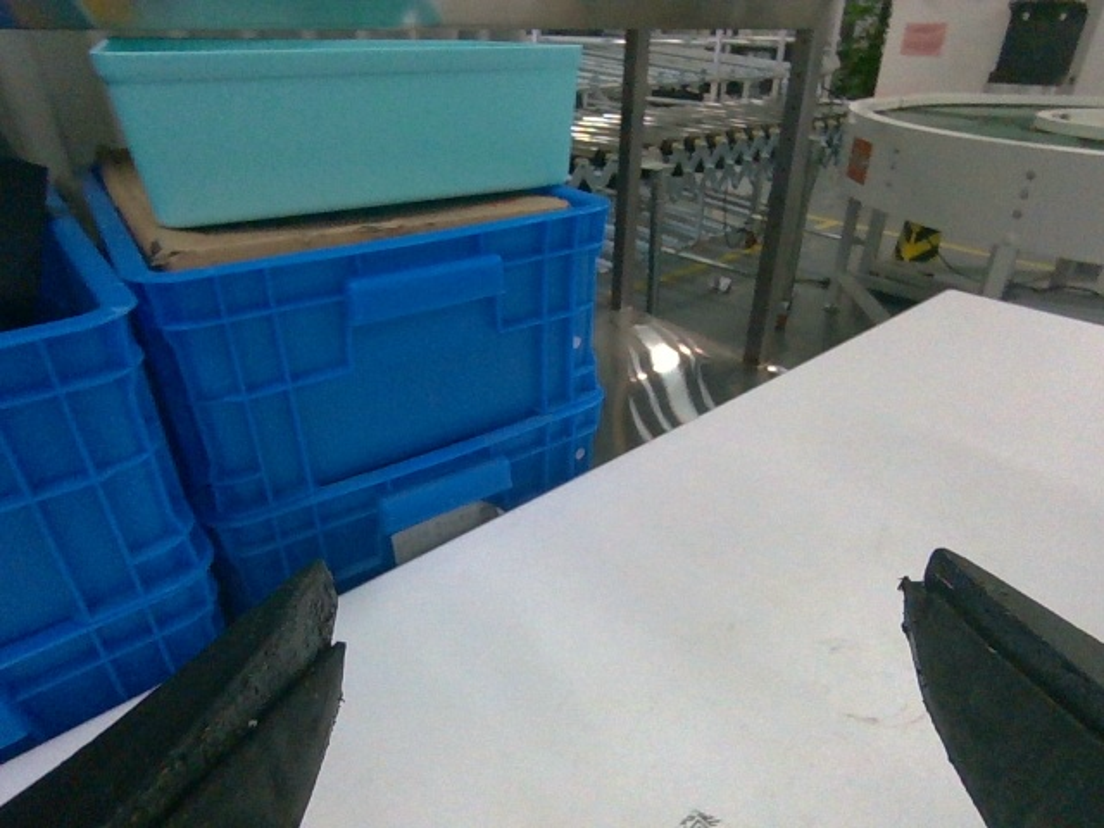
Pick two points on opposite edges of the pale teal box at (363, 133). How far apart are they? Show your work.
True size ≈ 29.6 cm
Edges: (122, 132), (569, 134)
Size in pixels = √((569 - 122)² + (134 - 132)²) = 447 px
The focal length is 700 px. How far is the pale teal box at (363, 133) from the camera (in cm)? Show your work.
Distance from the camera = focal length · true size / size in pixels = 700 · 29.6 / 447 = 46.4 cm
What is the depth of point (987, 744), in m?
0.09
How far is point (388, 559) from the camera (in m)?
0.52
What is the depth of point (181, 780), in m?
0.07
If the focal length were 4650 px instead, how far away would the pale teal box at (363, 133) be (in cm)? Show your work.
Distance from the camera = focal length · true size / size in pixels = 4650 · 29.6 / 447 = 307.9 cm
